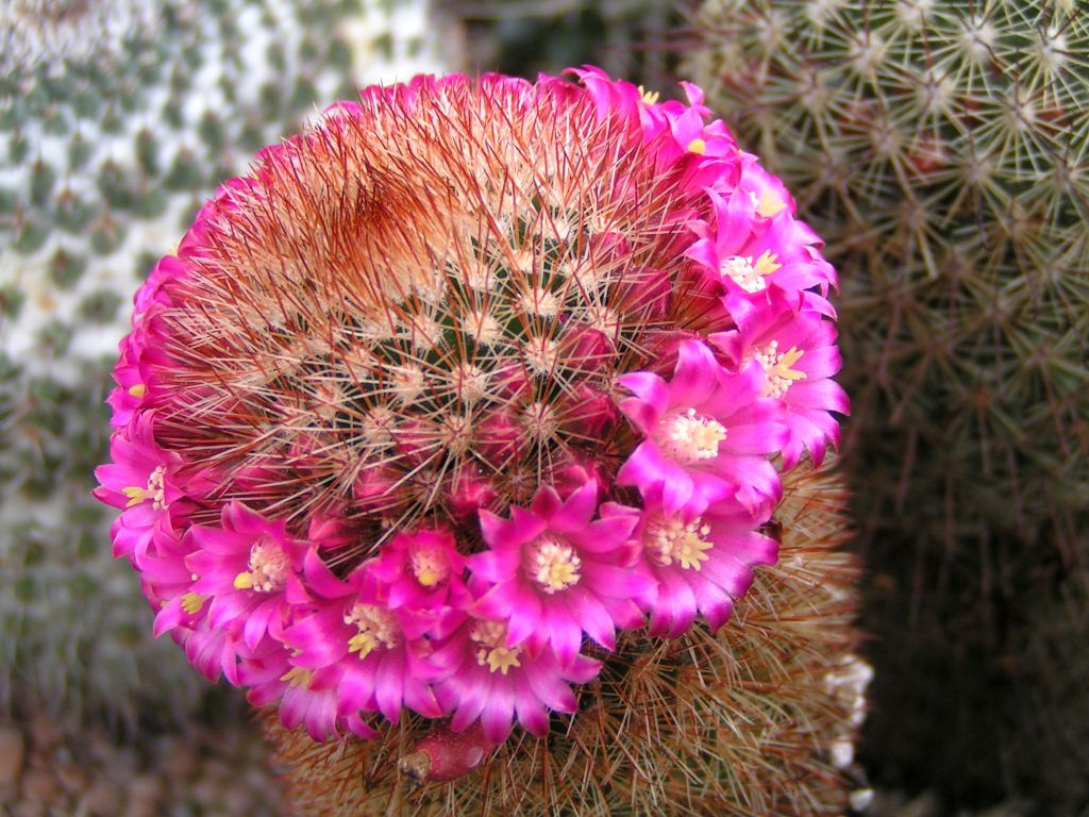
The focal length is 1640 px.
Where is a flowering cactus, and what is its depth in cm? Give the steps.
Position in the image: (467, 405)
Endpoints: (151, 601), (788, 204)
Span in pixels = √((788 − 151)² + (601 − 204)²) = 751 px
Physical span ≈ 8.0 cm
Depth = focal length × physical span / span in pixels = 1640 × 8.0 / 751 = 17.5 cm
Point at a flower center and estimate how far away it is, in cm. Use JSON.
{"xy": [690, 436], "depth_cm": 16.9}
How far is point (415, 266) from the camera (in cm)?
17.7
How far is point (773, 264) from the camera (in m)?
0.182
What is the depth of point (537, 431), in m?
0.171
